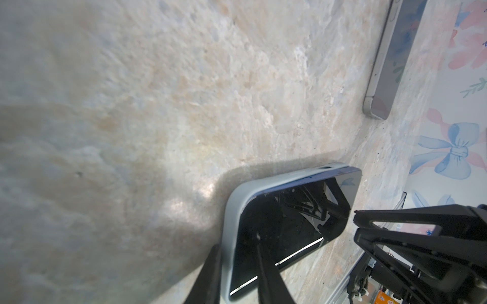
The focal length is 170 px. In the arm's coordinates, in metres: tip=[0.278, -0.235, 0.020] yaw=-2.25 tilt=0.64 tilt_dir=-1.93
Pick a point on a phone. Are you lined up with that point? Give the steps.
Phone: at (288, 211)
Going straight down, the gripper lands at: (237, 253)
Gap right in the image ≈ 0.037 m
Gap up in the image ≈ 0.013 m
Image right, in the arm's axes = (cos(yaw), sin(yaw)) = (cos(-2.25), sin(-2.25)) = (-0.628, -0.778)
Image up, in the arm's axes = (-sin(yaw), cos(yaw)) = (0.778, -0.628)
Move = gap right × image right + gap up × image up = 0.037 × (-0.628, -0.778) + 0.013 × (0.778, -0.628) = (-0.013, -0.037) m
New position = tip + move = (0.278, -0.235) + (-0.013, -0.037) = (0.265, -0.272) m
Distance to move = √((-0.013)² + (-0.037)²) = 0.039 m
Lined up (within 0.02 m)? 0.039 ≥ 0.02, so no
